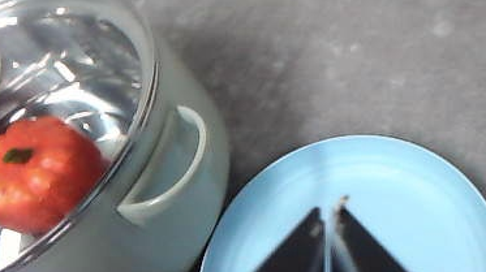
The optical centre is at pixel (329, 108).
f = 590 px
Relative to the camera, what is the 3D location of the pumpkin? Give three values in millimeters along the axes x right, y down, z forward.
(-185, 41, 373)
